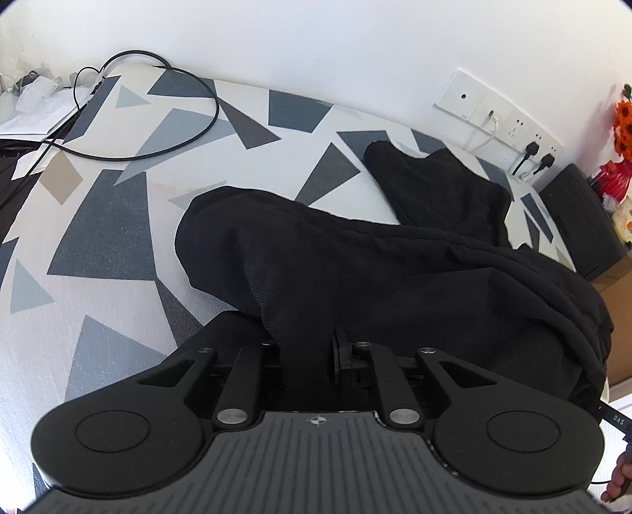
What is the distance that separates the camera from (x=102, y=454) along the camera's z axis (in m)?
0.04

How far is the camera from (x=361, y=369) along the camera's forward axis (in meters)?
0.10

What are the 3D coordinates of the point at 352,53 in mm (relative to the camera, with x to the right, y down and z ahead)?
(57, -330, 385)

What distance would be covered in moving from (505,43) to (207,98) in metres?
0.52

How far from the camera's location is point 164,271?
8.73 inches

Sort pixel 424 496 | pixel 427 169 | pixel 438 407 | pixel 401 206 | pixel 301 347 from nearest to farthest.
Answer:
pixel 424 496 → pixel 438 407 → pixel 301 347 → pixel 401 206 → pixel 427 169

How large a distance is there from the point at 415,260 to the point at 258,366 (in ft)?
0.51

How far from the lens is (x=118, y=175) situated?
0.25m

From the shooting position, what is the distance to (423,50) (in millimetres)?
376

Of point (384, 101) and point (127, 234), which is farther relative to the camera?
point (384, 101)

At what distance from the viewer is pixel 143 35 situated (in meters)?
0.30

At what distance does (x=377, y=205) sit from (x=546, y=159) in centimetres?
57.5

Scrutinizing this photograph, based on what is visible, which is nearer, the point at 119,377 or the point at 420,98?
the point at 119,377

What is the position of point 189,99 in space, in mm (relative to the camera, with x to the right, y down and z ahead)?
(-182, -231, 350)

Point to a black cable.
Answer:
(216, 107)

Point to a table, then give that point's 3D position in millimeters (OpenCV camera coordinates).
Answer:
(110,276), at (-170, 13, 201)

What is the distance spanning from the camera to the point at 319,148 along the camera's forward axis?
37.1 centimetres

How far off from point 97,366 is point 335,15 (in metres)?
0.51

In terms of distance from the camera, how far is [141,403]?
5.9 cm
